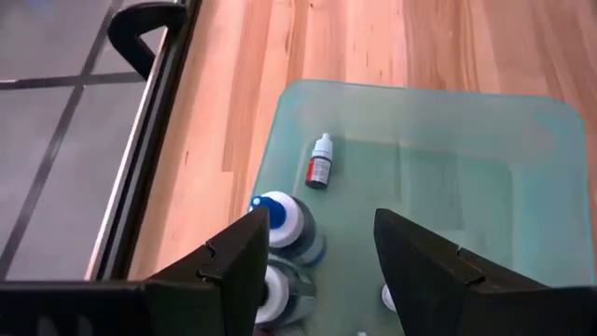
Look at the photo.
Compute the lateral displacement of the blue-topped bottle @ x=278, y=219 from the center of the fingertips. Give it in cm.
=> left 2.1 centimetres
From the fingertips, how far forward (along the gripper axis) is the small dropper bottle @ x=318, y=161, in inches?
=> 5.7 inches
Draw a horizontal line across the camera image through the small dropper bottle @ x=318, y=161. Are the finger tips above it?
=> no
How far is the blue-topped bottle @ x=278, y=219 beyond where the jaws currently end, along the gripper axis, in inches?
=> 1.4 inches
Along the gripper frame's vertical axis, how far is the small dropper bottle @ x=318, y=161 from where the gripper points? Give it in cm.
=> down 2.3 centimetres
